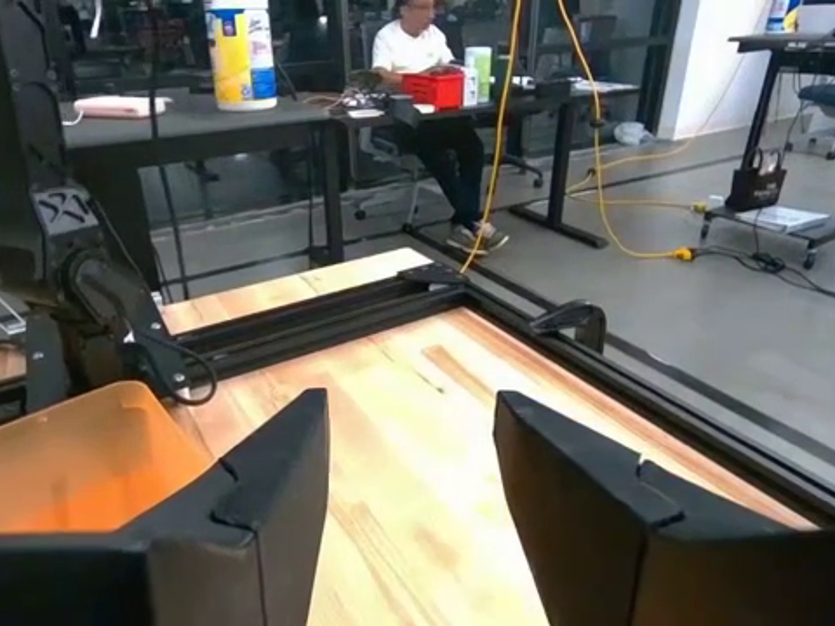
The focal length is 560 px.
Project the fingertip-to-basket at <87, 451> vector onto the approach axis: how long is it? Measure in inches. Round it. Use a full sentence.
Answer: The gripper's remaining advance to be level with the basket at <87, 451> is 9 in.
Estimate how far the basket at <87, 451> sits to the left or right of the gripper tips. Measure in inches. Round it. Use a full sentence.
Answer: Measured sideways from the fingers, the position of the basket at <87, 451> is 8 in left.
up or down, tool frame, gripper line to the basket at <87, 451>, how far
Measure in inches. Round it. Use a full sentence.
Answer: Seen from the wrist camera, the basket at <87, 451> sits off the gripper axis vertically, at 7 in down.
